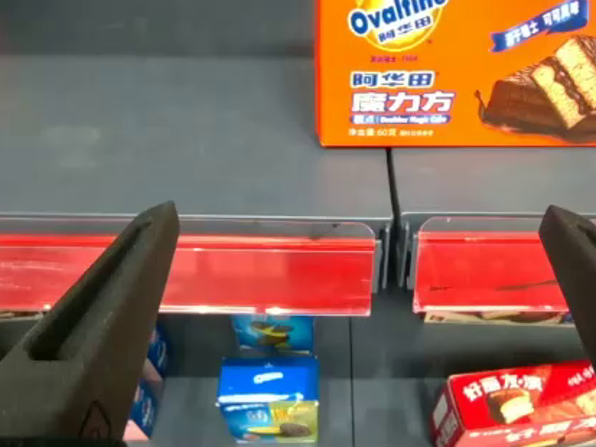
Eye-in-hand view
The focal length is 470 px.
(1) The spot at pixel (155, 382) and the spot at pixel (243, 283): which is further from the camera?
Solution: spot at pixel (155, 382)
(2) I'd like to know the distance between the spot at pixel (276, 54) and the spot at pixel (322, 237). I need it in millimetres. Number only.
Solution: 155
(3) Distance of the spot at pixel (28, 126) from the lens? I need it in millimetres. Number only.
Solution: 275
(4) What's the camera's distance to the spot at pixel (35, 178)? I need it in millimetres. Number only.
Solution: 247
(5) how far apart the spot at pixel (243, 283) and the spot at pixel (449, 93)
I need it in millimetres. Number only.
Solution: 132
